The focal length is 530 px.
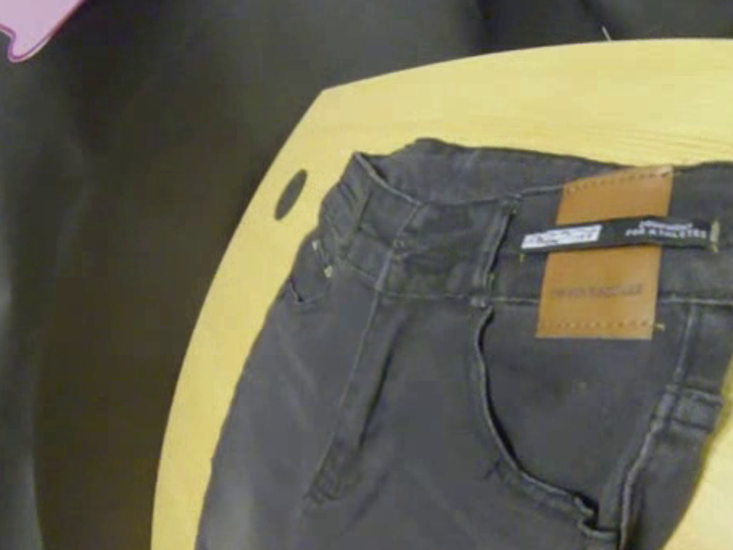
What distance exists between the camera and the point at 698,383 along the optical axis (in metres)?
0.12

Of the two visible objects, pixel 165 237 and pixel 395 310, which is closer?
pixel 395 310

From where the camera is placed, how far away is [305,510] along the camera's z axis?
0.27 meters

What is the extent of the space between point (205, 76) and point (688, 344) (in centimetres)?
66.2

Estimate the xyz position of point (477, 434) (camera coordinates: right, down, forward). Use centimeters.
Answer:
(4.1, 6.8, 18.8)

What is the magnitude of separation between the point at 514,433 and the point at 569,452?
1.00 inches

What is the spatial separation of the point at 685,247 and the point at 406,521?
0.536ft

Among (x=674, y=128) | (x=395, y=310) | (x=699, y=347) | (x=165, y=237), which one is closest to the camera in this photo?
(x=699, y=347)

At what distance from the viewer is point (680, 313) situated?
137 mm

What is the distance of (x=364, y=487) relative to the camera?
9.12 inches

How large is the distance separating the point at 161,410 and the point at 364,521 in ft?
1.71

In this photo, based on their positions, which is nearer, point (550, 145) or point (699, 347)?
point (699, 347)

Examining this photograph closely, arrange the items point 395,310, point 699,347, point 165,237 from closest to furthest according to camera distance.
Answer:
1. point 699,347
2. point 395,310
3. point 165,237

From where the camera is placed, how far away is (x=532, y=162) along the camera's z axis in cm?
23.3

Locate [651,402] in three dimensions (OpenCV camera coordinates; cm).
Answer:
(8.2, 4.1, 13.4)

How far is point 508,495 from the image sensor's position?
16.4 cm

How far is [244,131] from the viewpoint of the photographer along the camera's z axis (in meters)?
0.66

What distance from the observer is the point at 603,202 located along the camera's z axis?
0.595 ft

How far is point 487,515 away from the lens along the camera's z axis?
16.7 cm

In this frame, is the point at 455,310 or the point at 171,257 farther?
the point at 171,257

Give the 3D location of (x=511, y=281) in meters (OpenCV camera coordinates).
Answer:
(0.058, 0.002, 0.207)

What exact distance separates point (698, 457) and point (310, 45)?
0.72 m
